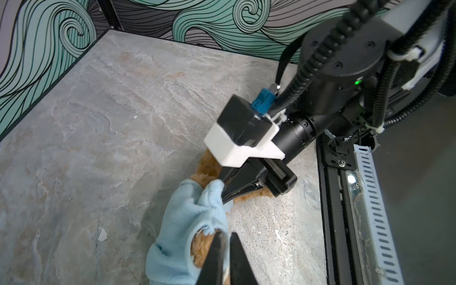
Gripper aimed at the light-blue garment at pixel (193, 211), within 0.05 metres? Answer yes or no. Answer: No.
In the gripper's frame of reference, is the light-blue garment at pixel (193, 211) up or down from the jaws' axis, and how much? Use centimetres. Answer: It's 5.5 centimetres down.
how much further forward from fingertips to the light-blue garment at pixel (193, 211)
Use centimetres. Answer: 7.1 centimetres in the pointing direction.
